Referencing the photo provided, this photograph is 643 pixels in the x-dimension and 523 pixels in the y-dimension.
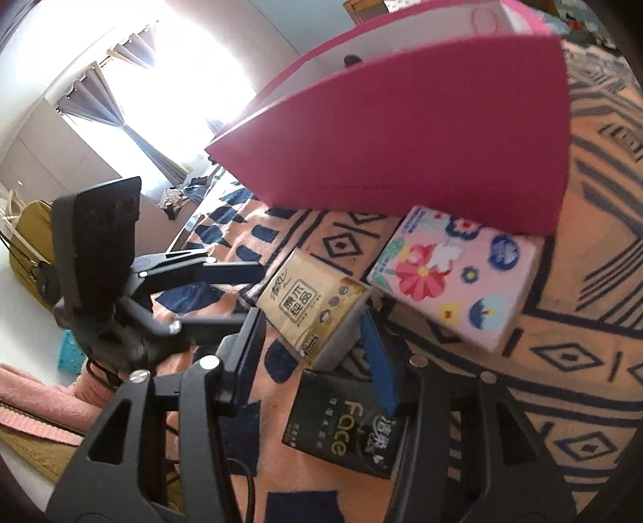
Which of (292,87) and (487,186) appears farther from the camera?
(292,87)

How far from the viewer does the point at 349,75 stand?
0.081 meters

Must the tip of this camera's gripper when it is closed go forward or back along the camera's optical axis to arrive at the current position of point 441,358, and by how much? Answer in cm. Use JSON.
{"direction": "back", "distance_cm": 2.8}

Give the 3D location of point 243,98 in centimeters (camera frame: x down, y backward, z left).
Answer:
(-160.4, -214.9, 71.2)

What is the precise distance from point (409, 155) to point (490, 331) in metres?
0.087

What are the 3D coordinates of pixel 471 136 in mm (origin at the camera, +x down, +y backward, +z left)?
(-47, -76, -64)

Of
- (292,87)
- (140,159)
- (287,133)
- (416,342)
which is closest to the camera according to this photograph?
(416,342)

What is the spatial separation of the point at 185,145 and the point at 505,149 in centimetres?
260.3

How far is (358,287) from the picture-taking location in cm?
12.6

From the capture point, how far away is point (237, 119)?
247 mm

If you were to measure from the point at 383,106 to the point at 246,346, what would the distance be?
0.112 m

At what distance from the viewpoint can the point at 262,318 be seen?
11.0 cm

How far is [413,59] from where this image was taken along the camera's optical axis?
0.200 ft

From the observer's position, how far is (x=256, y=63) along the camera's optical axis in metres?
1.992

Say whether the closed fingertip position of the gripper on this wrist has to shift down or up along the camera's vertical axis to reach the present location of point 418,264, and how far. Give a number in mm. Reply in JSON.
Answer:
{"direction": "up", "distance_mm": 31}

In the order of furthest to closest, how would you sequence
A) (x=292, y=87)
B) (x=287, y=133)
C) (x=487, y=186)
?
1. (x=292, y=87)
2. (x=287, y=133)
3. (x=487, y=186)

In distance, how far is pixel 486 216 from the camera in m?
0.110

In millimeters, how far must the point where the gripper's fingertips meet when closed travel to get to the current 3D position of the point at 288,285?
36

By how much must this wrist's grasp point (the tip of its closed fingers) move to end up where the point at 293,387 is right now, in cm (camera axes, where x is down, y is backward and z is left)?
(4.8, -1.0, 1.2)

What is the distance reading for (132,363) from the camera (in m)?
0.096

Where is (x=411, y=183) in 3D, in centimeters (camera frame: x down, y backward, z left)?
(-3.8, -12.6, -5.5)

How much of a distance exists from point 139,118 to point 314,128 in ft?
8.384

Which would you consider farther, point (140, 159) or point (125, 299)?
point (140, 159)

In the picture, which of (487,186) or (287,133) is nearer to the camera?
(487,186)

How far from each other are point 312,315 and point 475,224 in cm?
9.6

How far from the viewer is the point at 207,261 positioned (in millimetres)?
194
